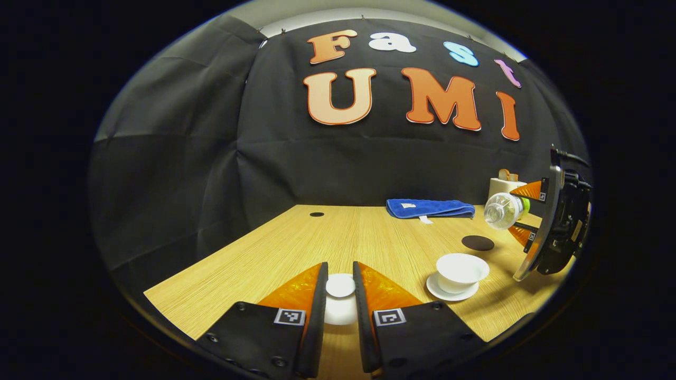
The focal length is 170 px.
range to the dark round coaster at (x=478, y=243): 0.31 m.
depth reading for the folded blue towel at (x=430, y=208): 0.58 m.
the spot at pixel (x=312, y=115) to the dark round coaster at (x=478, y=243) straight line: 0.77 m.
